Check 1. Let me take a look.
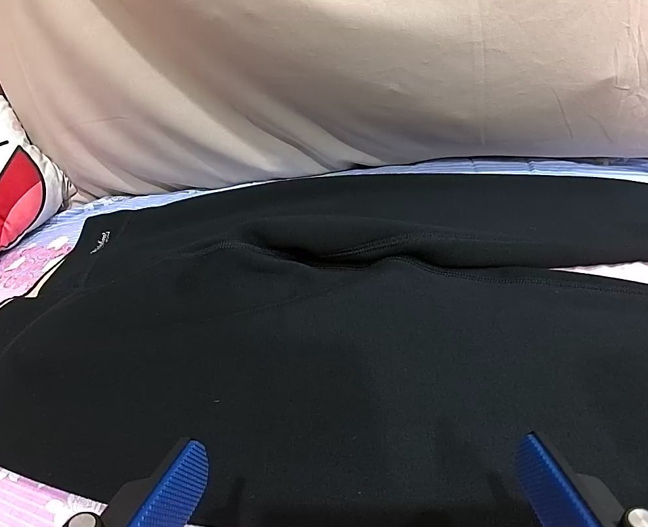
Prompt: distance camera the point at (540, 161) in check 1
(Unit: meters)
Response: 0.448

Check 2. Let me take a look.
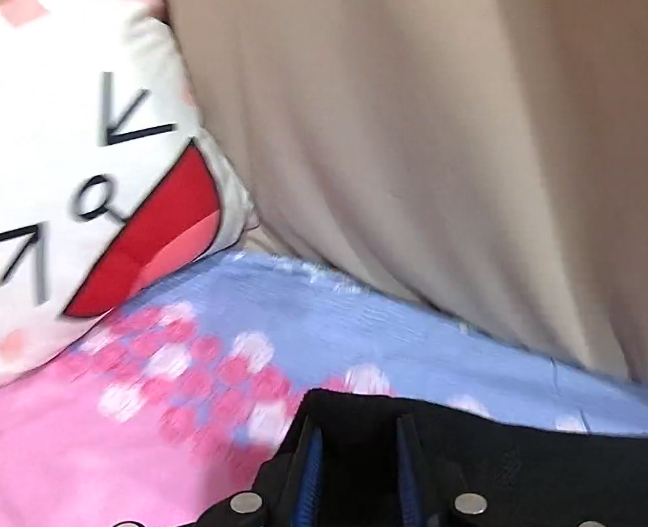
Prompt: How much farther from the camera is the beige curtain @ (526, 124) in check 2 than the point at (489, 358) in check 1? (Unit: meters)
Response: 0.055

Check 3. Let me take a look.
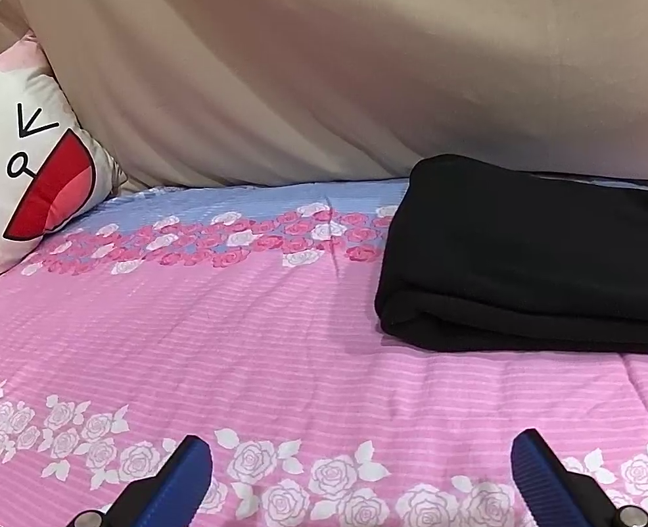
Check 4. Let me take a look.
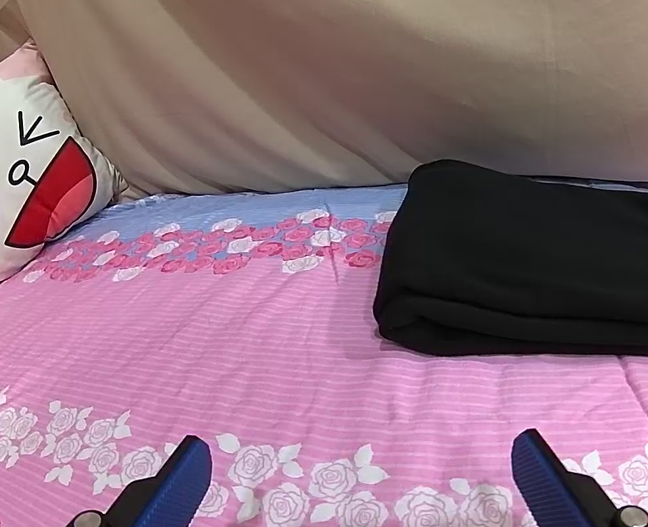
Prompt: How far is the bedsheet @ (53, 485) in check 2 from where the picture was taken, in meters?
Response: 0.219

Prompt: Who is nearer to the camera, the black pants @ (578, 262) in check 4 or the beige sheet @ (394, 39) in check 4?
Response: black pants

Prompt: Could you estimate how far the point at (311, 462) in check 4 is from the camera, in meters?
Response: 0.169

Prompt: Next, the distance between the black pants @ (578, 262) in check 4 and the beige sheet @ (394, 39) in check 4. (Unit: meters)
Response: 0.264

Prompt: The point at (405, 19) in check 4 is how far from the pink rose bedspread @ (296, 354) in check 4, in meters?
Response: 0.312

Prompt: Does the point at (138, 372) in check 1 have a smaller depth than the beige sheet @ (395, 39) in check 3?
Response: yes

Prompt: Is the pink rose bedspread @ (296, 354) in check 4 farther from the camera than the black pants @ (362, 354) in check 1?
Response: yes

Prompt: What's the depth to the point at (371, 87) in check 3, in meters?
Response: 0.395

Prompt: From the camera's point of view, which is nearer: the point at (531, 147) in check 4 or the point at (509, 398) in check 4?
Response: point at (509, 398) in check 4

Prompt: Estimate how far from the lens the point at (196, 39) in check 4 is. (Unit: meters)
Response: 0.418

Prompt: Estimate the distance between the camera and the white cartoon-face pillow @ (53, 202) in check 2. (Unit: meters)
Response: 0.267

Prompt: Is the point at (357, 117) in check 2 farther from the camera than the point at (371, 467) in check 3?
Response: yes

